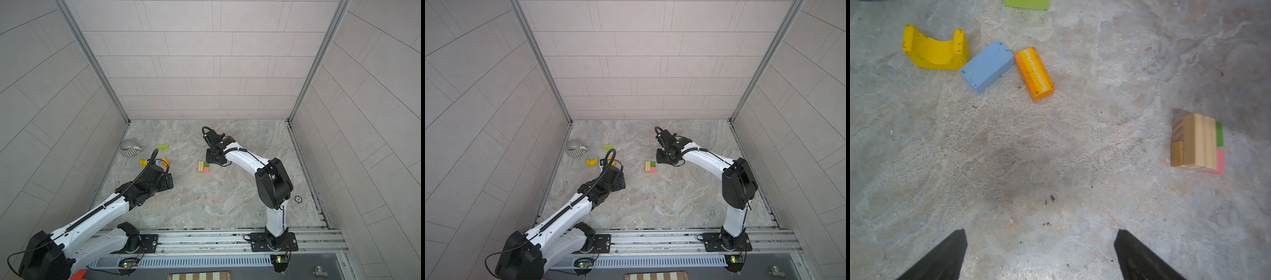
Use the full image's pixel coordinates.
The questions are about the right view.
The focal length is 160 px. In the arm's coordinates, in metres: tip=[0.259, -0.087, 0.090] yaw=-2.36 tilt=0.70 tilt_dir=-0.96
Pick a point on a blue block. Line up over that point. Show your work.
Blue block: pixel (987, 65)
Spot straight below the gripper: (1028, 214)
Error right in the image ≈ -0.052 m
Error up in the image ≈ 0.157 m
Image right, in the arm's axes = (cos(yaw), sin(yaw)) = (cos(-2.36), sin(-2.36)) = (-0.710, -0.704)
Image up, in the arm's axes = (-sin(yaw), cos(yaw)) = (0.704, -0.710)
Move = error right · image right + error up · image up = -0.052 · (-0.710, -0.704) + 0.157 · (0.704, -0.710) = (0.147, -0.075) m
Goal = tip + move = (0.259, -0.087) + (0.147, -0.075) = (0.406, -0.162) m
Distance to move = √(0.147² + (-0.075)²) = 0.165 m
Lined up before the move (within 0.02 m)? 0.165 ≥ 0.02, so no
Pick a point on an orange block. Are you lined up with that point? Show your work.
Orange block: pixel (1034, 74)
Spot straight below the gripper: (1028, 214)
Error right in the image ≈ 0.003 m
Error up in the image ≈ 0.151 m
Image right, in the arm's axes = (cos(yaw), sin(yaw)) = (cos(-2.36), sin(-2.36)) = (-0.710, -0.704)
Image up, in the arm's axes = (-sin(yaw), cos(yaw)) = (0.704, -0.710)
Move = error right · image right + error up · image up = 0.003 · (-0.710, -0.704) + 0.151 · (0.704, -0.710) = (0.104, -0.109) m
Goal = tip + move = (0.259, -0.087) + (0.104, -0.109) = (0.363, -0.196) m
Distance to move = √(0.104² + (-0.109)²) = 0.151 m
Lined up (within 0.02 m)? 0.151 ≥ 0.02, so no
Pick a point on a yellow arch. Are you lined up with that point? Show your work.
Yellow arch: pixel (935, 52)
Spot straight below the gripper: (1028, 214)
Error right in the image ≈ -0.111 m
Error up in the image ≈ 0.169 m
Image right, in the arm's axes = (cos(yaw), sin(yaw)) = (cos(-2.36), sin(-2.36)) = (-0.710, -0.704)
Image up, in the arm's axes = (-sin(yaw), cos(yaw)) = (0.704, -0.710)
Move = error right · image right + error up · image up = -0.111 · (-0.710, -0.704) + 0.169 · (0.704, -0.710) = (0.198, -0.042) m
Goal = tip + move = (0.259, -0.087) + (0.198, -0.042) = (0.457, -0.129) m
Distance to move = √(0.198² + (-0.042)²) = 0.202 m
Lined up (within 0.02 m)? 0.202 ≥ 0.02, so no
